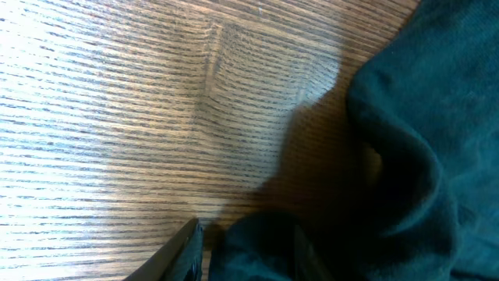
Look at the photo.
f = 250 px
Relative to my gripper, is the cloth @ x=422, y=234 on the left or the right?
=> right
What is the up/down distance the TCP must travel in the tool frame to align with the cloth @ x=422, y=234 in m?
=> down: 0.005
